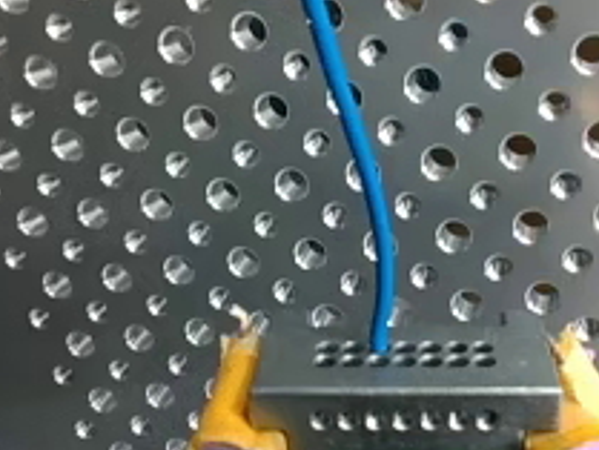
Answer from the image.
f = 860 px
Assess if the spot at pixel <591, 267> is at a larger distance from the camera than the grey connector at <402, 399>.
Yep
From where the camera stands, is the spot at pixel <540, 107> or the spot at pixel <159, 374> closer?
The spot at pixel <540, 107>
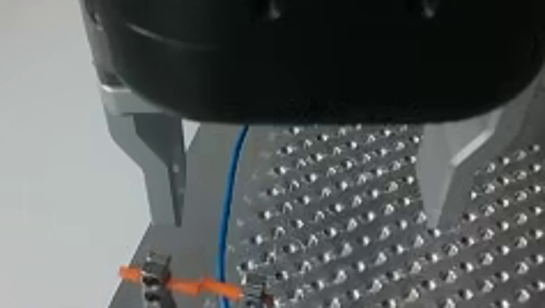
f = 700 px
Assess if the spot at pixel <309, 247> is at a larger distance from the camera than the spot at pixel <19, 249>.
Nope
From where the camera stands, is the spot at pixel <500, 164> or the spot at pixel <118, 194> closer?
The spot at pixel <500, 164>
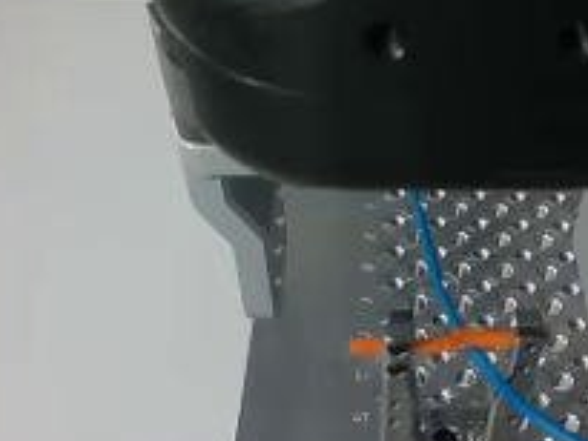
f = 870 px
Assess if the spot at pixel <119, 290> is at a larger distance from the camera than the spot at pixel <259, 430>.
Yep
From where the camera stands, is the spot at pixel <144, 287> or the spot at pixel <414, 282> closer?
The spot at pixel <414, 282>
